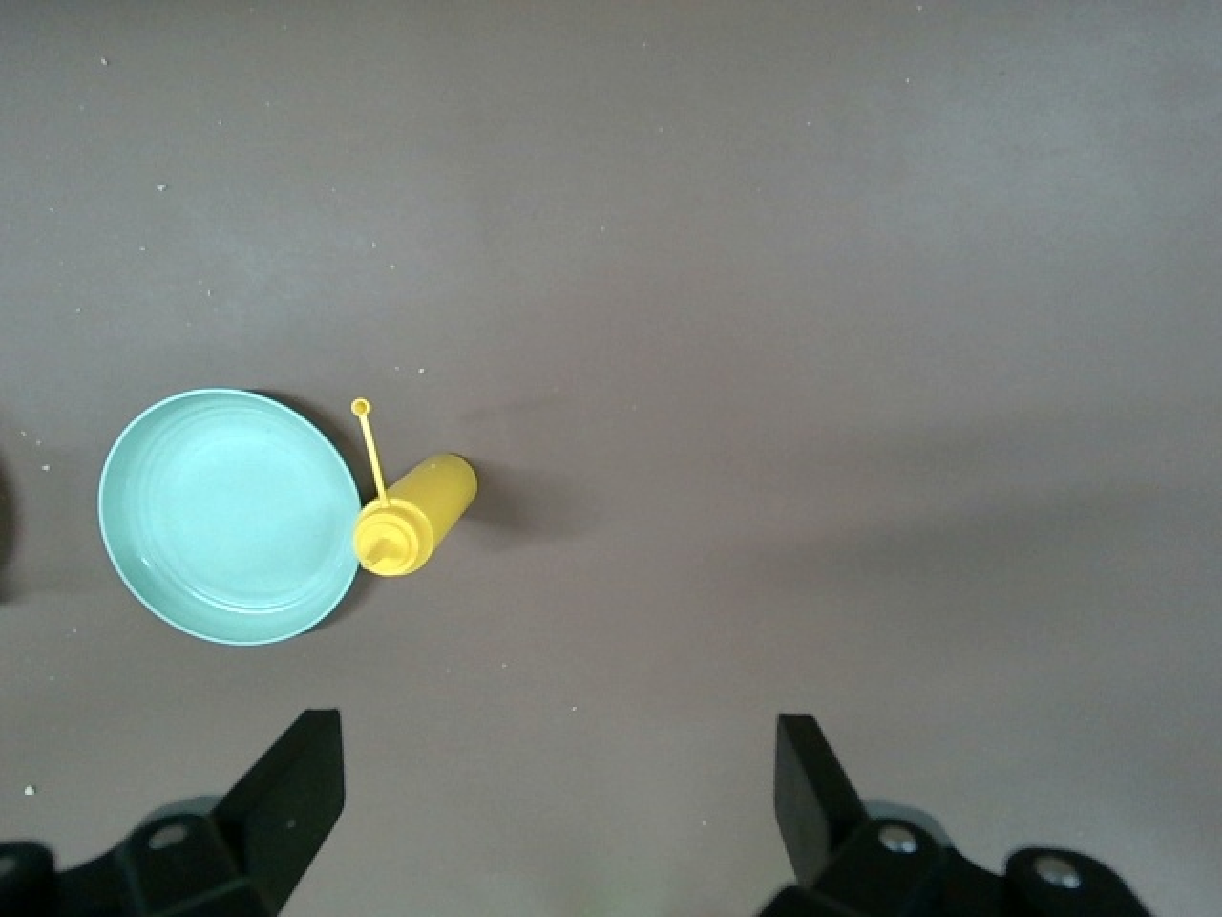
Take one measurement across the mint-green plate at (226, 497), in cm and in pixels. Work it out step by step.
Real size ≈ 19.6 cm
Edges: (230, 390), (230, 642)
Size in the image = 642 - 390 = 252 px
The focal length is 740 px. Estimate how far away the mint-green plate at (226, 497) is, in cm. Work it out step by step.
Distance from the camera = focal length * real size / size in the image = 740 * 19.6 / 252 = 57.6 cm
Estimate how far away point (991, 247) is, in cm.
52.7
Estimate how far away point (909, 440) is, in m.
0.56
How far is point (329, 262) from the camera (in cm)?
53.4
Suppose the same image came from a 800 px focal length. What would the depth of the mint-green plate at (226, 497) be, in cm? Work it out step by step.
Distance from the camera = focal length * real size / size in the image = 800 * 19.6 / 252 = 62.2 cm
